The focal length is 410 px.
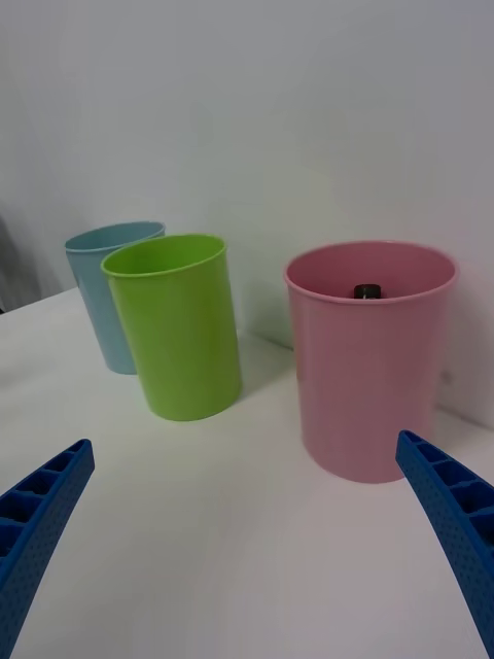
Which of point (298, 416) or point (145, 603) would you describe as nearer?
point (145, 603)

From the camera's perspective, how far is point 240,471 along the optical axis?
0.477 meters

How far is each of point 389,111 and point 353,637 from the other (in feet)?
1.614

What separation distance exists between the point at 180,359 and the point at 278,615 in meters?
0.294

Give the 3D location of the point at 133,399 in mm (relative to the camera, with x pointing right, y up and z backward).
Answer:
(-170, -103, -629)

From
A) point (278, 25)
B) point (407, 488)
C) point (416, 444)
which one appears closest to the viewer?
point (416, 444)

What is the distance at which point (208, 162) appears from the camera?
65.6 centimetres

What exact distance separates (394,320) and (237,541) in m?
0.261

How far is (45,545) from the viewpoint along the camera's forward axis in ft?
0.343

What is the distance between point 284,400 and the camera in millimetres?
584

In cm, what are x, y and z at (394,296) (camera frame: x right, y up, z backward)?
(17.5, 4.2, -46.7)

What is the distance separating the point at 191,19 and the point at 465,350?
0.577 metres

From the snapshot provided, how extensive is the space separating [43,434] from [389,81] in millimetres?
620

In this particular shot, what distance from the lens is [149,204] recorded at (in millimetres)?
840

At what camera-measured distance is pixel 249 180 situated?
60.9cm

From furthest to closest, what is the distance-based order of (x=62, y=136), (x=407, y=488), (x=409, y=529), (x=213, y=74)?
(x=62, y=136)
(x=213, y=74)
(x=407, y=488)
(x=409, y=529)

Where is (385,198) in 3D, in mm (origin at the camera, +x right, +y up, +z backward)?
(165, 156, -467)

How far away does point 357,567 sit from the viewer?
36.1cm

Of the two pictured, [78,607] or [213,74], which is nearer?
[78,607]

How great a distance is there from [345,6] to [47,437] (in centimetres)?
64.0

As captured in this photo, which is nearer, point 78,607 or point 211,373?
point 78,607

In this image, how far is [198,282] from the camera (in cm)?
47.8

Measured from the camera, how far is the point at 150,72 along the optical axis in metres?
0.670
